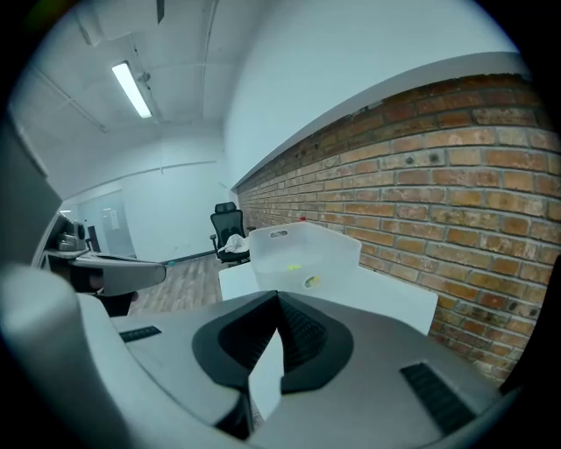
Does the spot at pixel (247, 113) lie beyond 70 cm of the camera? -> yes
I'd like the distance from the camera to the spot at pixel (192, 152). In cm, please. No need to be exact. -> ~232 cm
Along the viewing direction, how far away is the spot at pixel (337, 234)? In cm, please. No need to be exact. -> ~38 cm
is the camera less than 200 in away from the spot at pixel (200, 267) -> yes
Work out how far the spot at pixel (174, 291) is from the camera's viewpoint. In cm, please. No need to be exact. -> ~147 cm
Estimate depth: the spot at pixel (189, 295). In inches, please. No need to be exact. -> ~55 in
